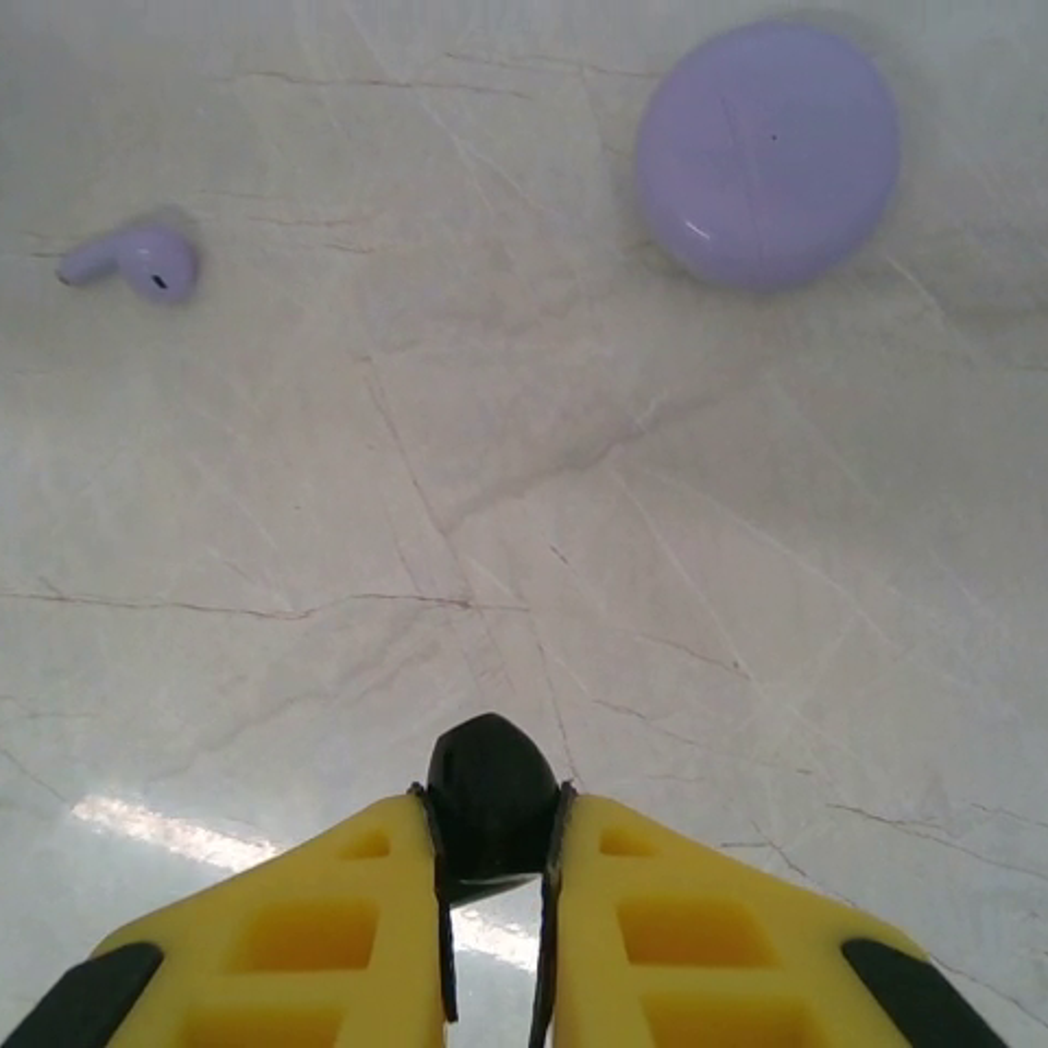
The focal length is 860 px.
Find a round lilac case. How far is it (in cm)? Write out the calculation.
Position in the image: (767, 158)
Opposite edges: (636, 156), (898, 156)
Span in pixels = 898 - 636 = 262 px
Physical span ≈ 4.8 cm
Depth = focal length × physical span / span in pixels = 860 × 4.8 / 262 = 15.8 cm
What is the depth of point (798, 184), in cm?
15.7
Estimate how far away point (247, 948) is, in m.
0.067
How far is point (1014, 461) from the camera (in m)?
0.173
